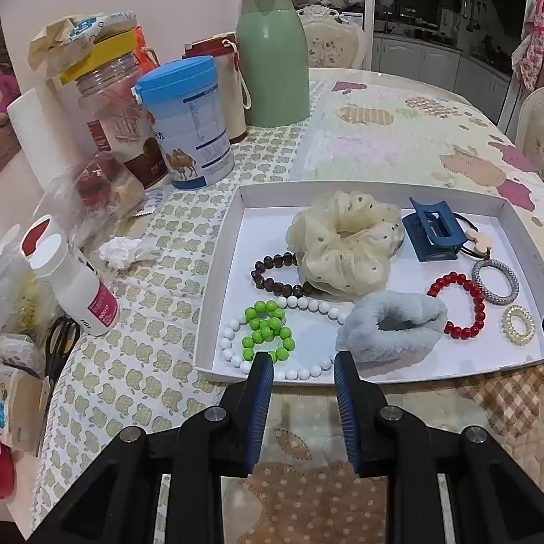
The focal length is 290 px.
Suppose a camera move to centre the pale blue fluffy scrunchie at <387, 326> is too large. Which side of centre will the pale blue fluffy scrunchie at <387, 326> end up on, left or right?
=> Left
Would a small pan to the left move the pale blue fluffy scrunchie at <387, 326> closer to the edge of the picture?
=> Yes
